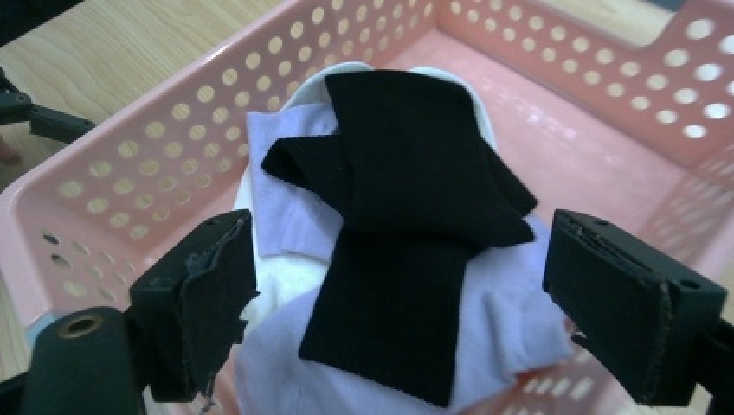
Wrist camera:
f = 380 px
Q1. camera to pixel 92,165 distance pls
(A) 27.8cm
(B) 16.9cm
(C) 6.3cm
(D) 10.3cm
A1. B

Q2. camera to pixel 598,163 distance pls
(A) 22.1cm
(B) 35.6cm
A2. A

Q3. camera to the black cloth at 407,234 distance pls
(A) 31.1cm
(B) 18.1cm
A3. B

